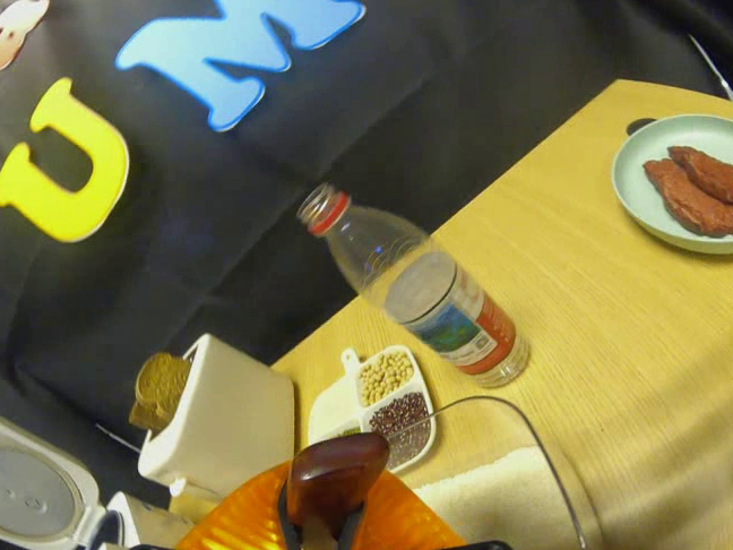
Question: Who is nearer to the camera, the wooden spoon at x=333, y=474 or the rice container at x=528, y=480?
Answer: The closer one is the wooden spoon.

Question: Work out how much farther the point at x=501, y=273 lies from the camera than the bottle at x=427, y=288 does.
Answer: The gap is 160mm.

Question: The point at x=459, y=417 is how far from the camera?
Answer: Roughly 291mm from the viewpoint.

